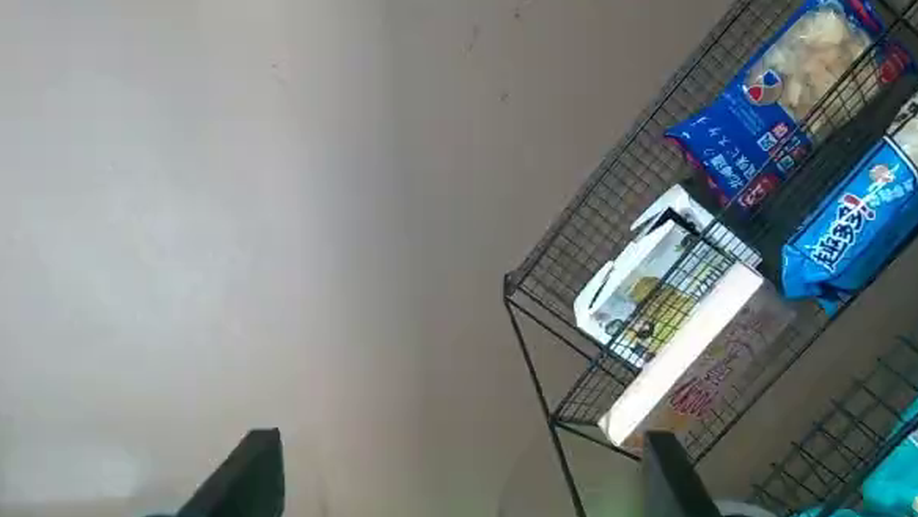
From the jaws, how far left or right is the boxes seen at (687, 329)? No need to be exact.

Right: 14 centimetres.

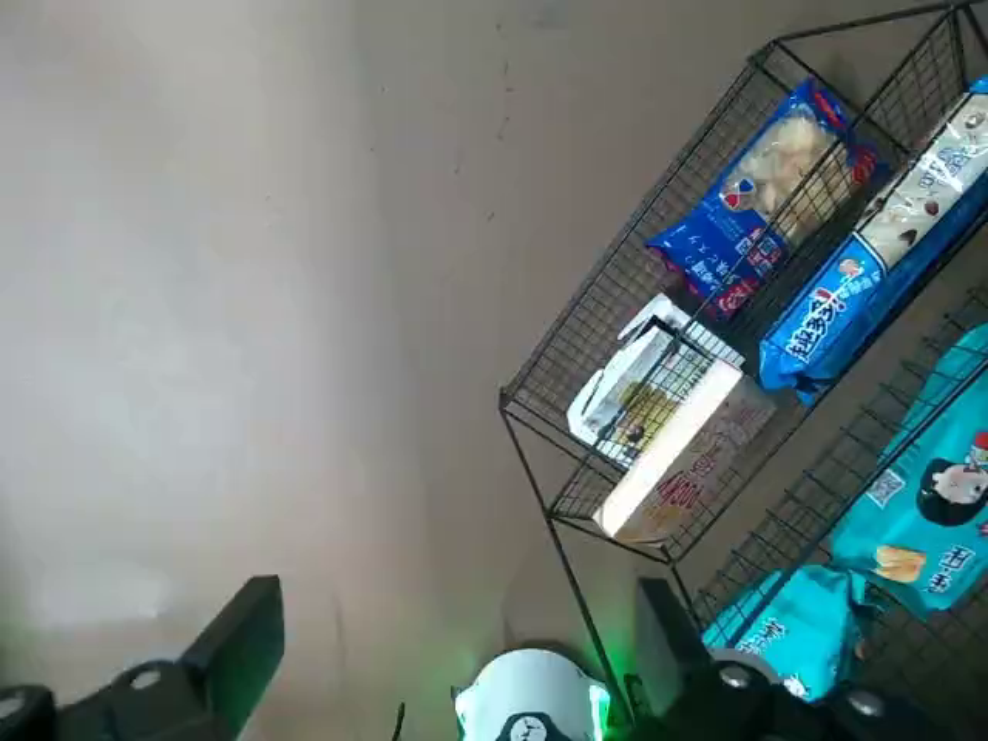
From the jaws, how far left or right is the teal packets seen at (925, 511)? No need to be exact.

Right: 18 centimetres.

